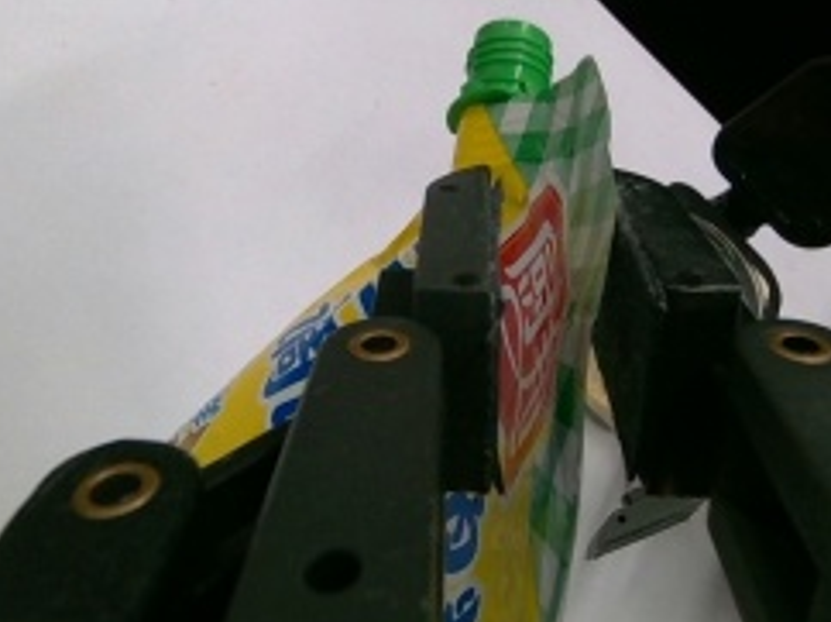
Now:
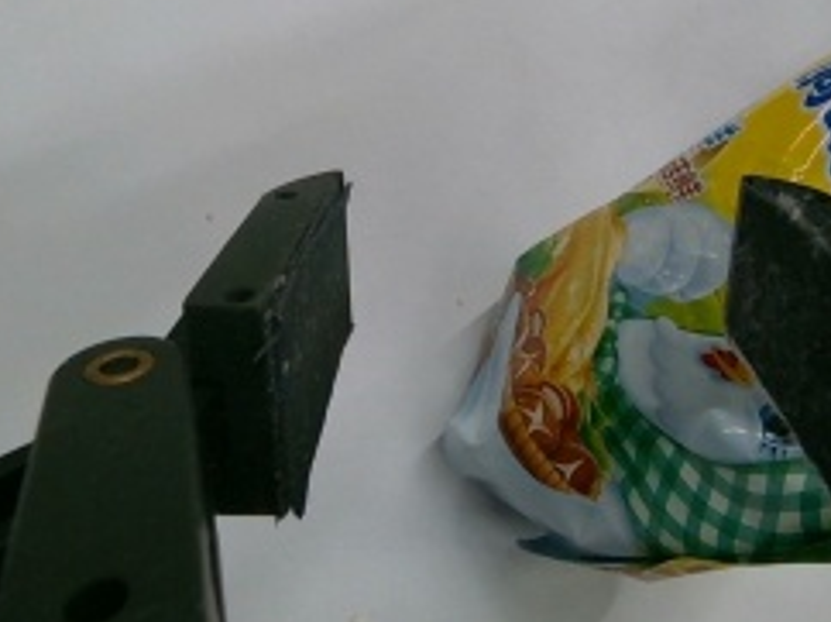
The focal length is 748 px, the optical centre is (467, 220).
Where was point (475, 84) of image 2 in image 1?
[74, 266]
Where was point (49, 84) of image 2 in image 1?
out of view
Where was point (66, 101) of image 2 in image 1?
out of view
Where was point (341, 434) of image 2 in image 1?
out of view
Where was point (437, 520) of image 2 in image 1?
out of view
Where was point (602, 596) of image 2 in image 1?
out of view
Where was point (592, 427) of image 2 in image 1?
out of view
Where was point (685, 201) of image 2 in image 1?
hidden
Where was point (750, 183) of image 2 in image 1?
on the gripper
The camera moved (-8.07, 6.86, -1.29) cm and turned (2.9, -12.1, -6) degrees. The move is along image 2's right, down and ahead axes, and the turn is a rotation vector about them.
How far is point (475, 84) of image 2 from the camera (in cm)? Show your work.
In image 1: (74, 266)
Lens distortion: small
Corrected for the turn = (74, 266) rotated by (-2.9, 12.1, 6) degrees = (253, 269)
Shift in x = 253 − 475 = -222 px
Pixels from centre = 253 − 467 = -214 px
Depth = (focal length × move right − pixels from centre × move ahead) / shift = (748 × (-8.07) − (-214) × (-1.29)) / (-222) = (-6036.36 − 276.06) / (-222) = -6312.42 / (-222) = 28.4 cm
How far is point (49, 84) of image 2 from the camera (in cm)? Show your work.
In image 1: out of view, so can't triangulate
Depth by eye ≈ 20.4 cm
